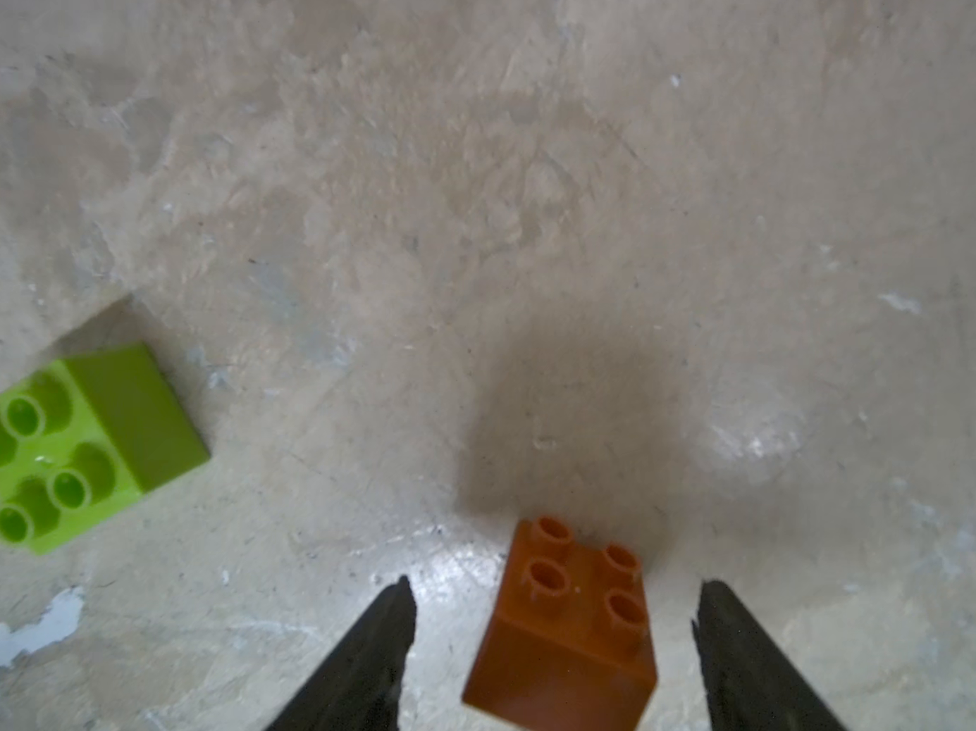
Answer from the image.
Input: How big is the sideways gap from the hand to the orange-brown brick, and which way? (Unit: mm) A rough figure will do.
Output: 2 millimetres right.
